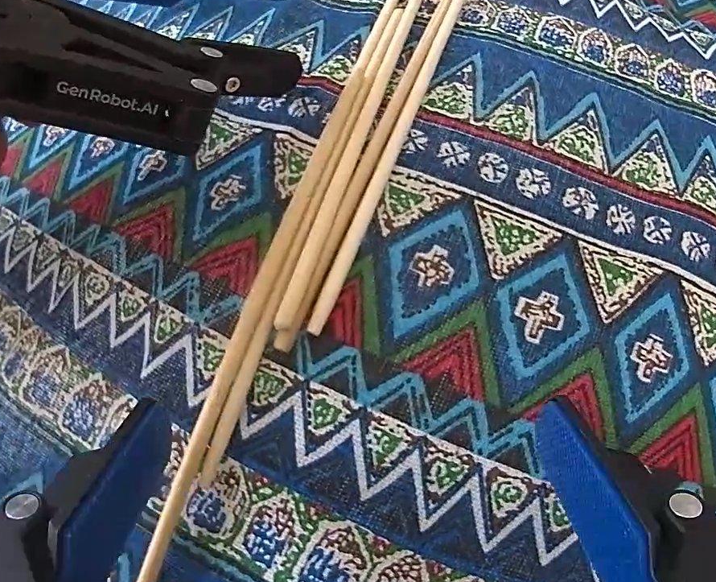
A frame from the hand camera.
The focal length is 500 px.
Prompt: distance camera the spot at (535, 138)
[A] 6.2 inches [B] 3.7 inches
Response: [A]

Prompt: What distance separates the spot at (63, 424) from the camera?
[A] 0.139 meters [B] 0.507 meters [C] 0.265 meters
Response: [A]

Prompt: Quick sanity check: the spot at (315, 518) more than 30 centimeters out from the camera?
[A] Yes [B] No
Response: [B]

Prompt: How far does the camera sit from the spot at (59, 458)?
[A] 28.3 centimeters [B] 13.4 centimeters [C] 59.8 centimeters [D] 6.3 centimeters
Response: [B]

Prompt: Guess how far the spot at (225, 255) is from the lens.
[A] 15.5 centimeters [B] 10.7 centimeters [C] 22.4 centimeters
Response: [A]

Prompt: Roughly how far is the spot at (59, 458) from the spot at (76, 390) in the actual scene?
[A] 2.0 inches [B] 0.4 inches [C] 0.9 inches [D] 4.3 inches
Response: [C]

